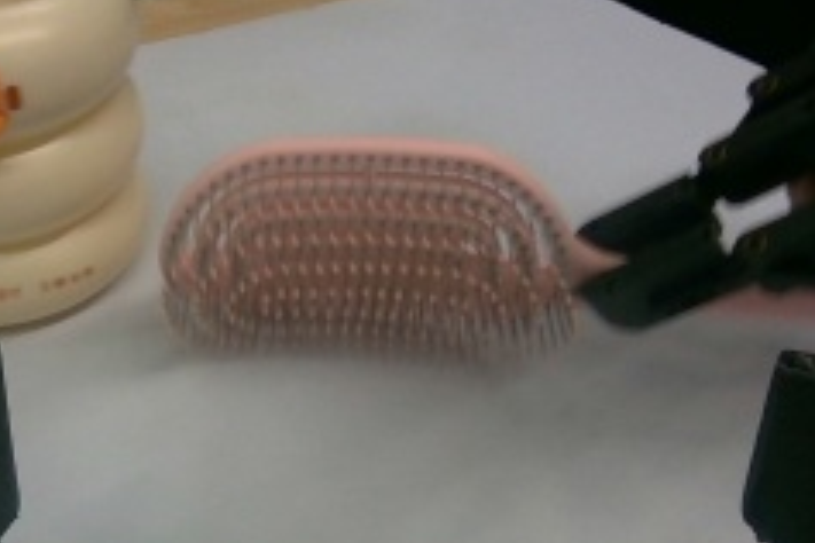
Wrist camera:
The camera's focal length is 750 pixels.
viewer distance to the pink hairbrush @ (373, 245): 21.9 cm.
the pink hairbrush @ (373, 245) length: 12.9 cm.
